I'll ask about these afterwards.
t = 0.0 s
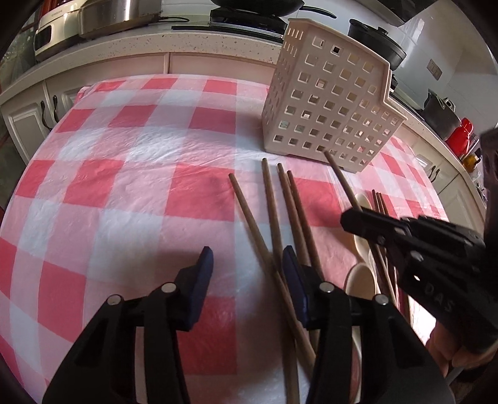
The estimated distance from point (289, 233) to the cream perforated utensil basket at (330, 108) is 12.4 centimetres.
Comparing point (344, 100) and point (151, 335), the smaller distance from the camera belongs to point (151, 335).
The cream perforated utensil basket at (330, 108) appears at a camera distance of 15.5 centimetres.
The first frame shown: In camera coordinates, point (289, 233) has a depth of 15.6 centimetres.
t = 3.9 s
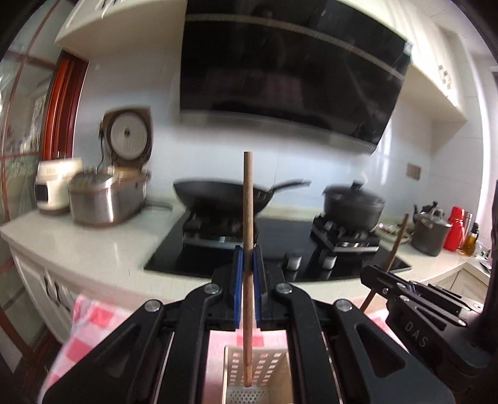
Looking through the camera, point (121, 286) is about 30.1 centimetres away.
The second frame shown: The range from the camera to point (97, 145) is 75.1 centimetres.
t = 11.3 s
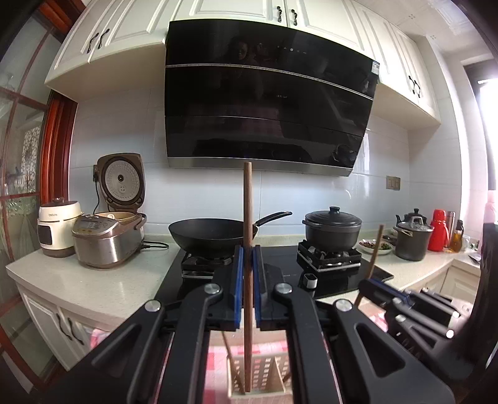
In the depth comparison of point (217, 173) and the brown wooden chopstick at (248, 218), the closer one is the brown wooden chopstick at (248, 218).
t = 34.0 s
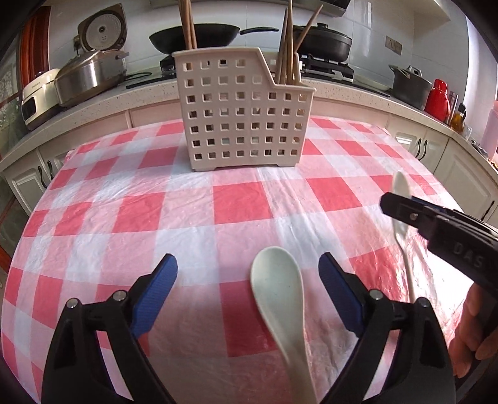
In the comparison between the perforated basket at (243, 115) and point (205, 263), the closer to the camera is point (205, 263).
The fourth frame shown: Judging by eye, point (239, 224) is 17.8 centimetres from the camera.
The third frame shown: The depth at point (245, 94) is 63.8 centimetres.
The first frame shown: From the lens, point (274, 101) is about 17.9 centimetres away.
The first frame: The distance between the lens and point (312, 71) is 12.5 centimetres.
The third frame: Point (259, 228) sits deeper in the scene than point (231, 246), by 41.7 centimetres.
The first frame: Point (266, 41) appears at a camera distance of 25.6 centimetres.
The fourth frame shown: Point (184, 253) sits 15.3 centimetres from the camera.
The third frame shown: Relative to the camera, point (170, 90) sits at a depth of 58.6 centimetres.
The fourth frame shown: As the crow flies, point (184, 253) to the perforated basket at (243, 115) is 15.0 centimetres.
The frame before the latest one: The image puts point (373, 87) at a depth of 61.7 centimetres.
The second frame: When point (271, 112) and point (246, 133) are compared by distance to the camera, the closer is point (271, 112).
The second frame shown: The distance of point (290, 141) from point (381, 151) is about 56.9 centimetres.
